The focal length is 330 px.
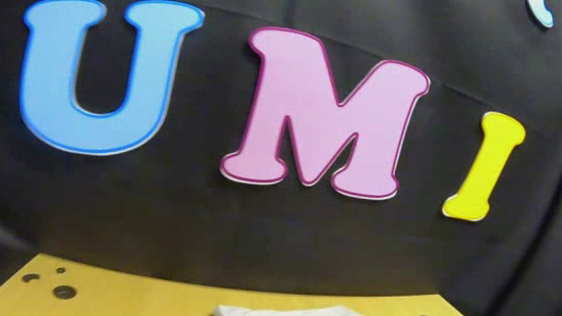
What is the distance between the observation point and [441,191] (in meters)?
0.64

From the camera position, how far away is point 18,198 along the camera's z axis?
1.592ft

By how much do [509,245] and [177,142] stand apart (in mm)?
895

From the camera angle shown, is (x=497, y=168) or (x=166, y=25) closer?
(x=166, y=25)

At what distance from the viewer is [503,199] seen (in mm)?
682

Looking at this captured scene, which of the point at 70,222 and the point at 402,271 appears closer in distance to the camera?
the point at 70,222

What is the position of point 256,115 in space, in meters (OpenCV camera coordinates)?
(-0.040, -0.078, 0.521)

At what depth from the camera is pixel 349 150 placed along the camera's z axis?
57.2cm

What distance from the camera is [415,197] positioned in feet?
2.06

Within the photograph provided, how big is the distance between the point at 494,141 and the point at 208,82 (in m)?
0.63

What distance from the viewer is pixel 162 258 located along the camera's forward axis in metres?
0.59

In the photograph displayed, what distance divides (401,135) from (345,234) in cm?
24.8

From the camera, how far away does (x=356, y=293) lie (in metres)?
0.70

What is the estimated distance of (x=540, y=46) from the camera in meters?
0.62

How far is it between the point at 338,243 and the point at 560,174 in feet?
2.45

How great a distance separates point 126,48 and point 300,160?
14.25 inches

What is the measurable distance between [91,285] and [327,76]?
0.67 m

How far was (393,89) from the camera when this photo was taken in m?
0.56

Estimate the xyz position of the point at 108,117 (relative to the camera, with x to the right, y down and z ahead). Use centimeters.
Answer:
(-27.4, -7.8, 46.7)

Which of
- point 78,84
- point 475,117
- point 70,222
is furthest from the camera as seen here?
point 475,117

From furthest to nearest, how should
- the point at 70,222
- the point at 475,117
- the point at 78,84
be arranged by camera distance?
the point at 475,117
the point at 70,222
the point at 78,84

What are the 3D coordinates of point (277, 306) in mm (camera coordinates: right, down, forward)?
(-9, 367, 646)

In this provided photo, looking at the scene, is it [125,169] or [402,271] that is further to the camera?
[402,271]
